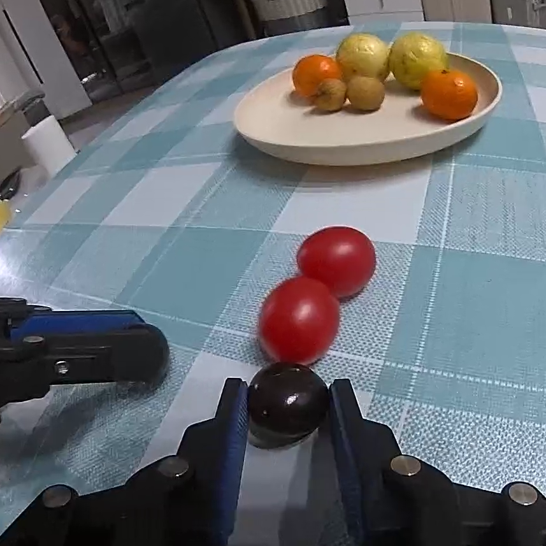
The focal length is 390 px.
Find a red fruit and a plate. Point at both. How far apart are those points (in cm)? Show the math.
Red fruit: pixel (298, 323), depth ≈ 12.9 cm
Plate: pixel (273, 116), depth ≈ 29.5 cm
Difference in the image plane ≈ 15.6 cm
Depth difference = 29.5 − 12.9 = 16.6 cm
Distance = √(difference in the image plane² + depth difference²) = √(15.6² + 16.6²) = 22.8 cm
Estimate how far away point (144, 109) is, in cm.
46.4
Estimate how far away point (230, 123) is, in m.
0.33
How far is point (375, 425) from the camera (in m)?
0.10
